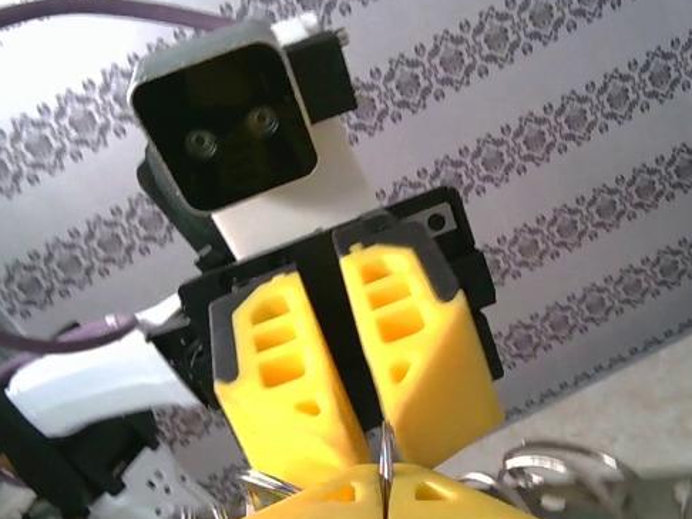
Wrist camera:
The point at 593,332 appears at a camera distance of 81.4 cm.
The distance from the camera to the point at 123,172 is 69.6 cm.
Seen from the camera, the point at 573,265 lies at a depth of 77.7 cm.
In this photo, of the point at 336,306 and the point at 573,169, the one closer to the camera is the point at 336,306.
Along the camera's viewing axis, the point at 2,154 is 68.0 cm out.
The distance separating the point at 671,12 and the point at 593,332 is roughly 44.1 cm.
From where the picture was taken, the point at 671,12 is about 67.5 cm away.
